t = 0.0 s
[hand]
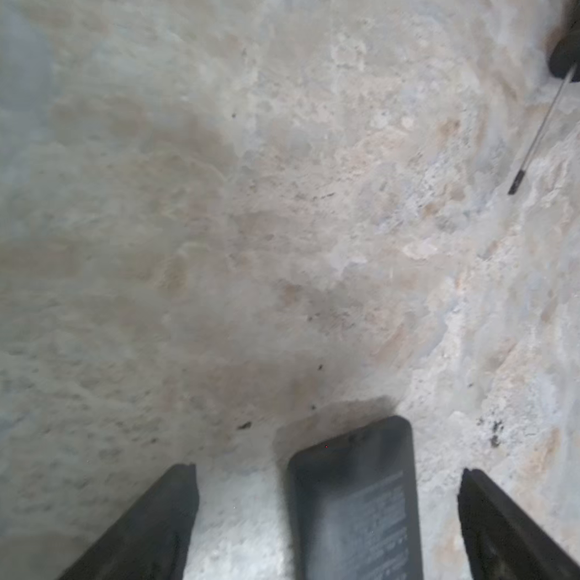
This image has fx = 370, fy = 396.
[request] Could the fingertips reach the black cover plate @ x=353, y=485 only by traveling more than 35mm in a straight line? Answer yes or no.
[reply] No
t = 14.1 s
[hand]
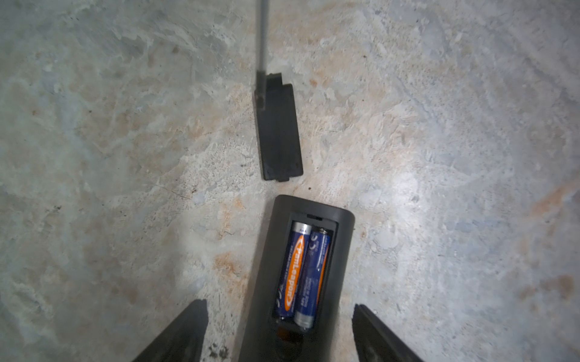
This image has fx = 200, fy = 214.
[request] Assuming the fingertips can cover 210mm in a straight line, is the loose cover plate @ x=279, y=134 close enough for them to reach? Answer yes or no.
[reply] Yes
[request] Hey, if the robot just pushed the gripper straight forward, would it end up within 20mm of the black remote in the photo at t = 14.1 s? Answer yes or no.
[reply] Yes
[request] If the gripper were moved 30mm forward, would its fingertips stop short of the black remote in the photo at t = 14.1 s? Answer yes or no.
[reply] No
